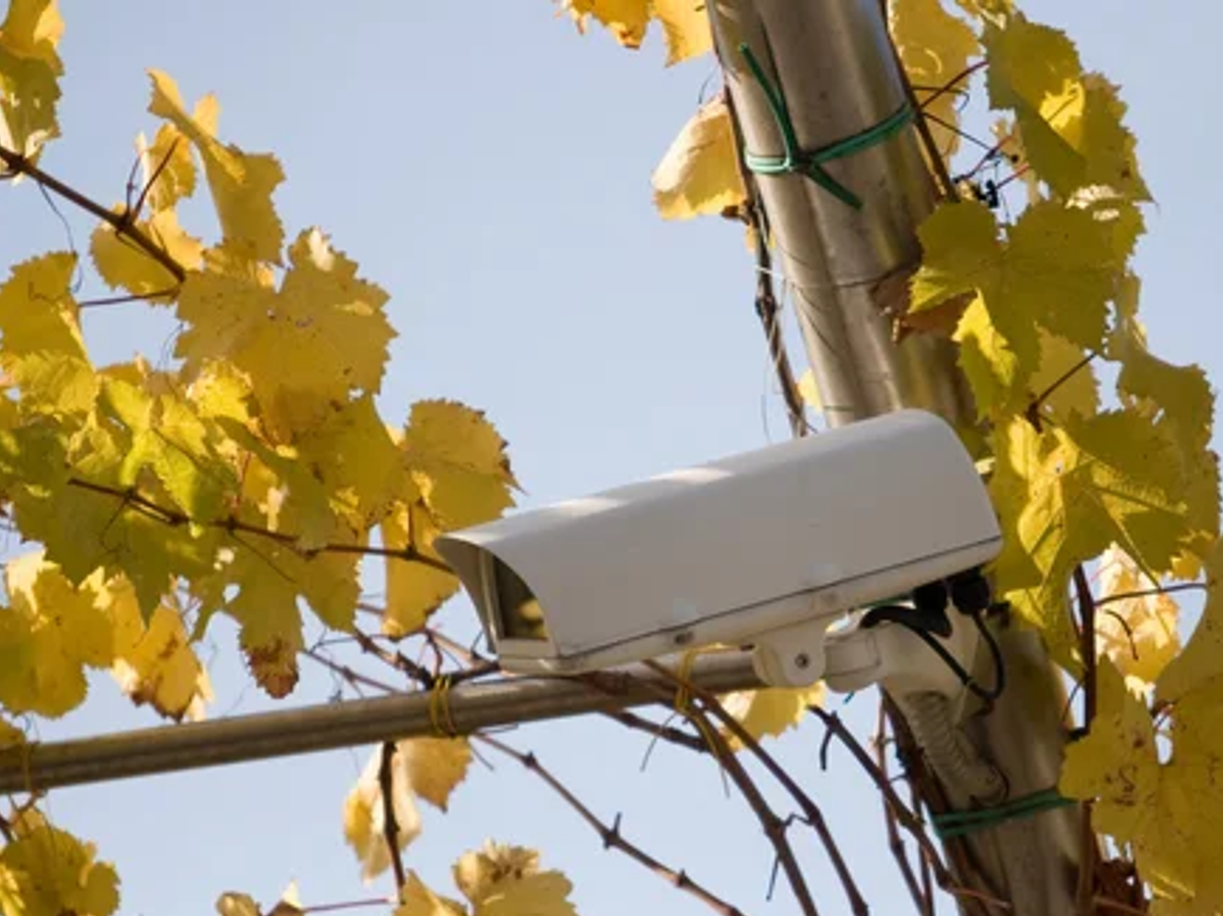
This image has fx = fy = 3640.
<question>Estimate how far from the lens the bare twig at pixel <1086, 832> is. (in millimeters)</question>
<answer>roughly 2517 millimeters</answer>
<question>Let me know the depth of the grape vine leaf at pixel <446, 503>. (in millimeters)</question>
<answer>roughly 2687 millimeters</answer>
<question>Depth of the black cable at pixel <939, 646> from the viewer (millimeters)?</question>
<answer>roughly 2474 millimeters</answer>
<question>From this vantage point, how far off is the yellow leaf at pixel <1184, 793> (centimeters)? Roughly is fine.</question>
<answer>roughly 237 centimeters</answer>
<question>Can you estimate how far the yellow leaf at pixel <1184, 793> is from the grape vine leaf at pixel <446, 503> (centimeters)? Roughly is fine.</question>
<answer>roughly 63 centimeters</answer>
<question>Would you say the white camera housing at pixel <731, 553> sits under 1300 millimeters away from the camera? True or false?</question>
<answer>false</answer>
